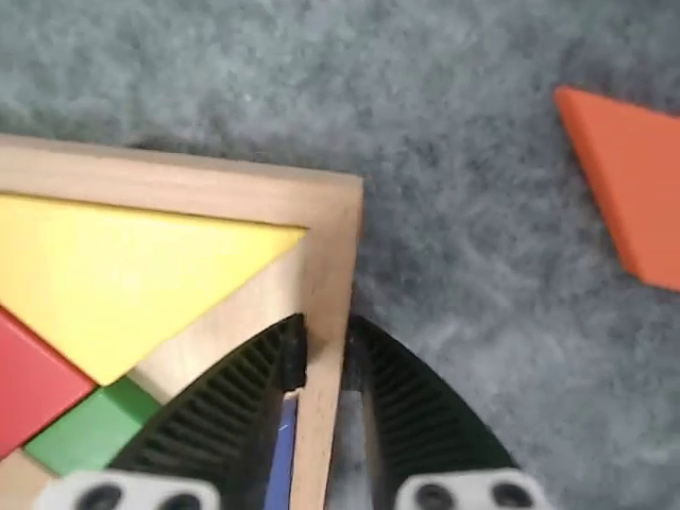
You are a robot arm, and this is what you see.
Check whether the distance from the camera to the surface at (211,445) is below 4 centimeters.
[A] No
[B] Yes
A
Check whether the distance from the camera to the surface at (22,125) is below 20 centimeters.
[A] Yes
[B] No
A
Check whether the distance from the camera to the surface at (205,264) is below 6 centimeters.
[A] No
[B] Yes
A
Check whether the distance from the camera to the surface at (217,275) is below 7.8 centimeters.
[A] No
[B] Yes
A
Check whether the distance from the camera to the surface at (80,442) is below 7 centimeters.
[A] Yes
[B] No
B
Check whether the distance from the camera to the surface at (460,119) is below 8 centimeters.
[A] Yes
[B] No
B
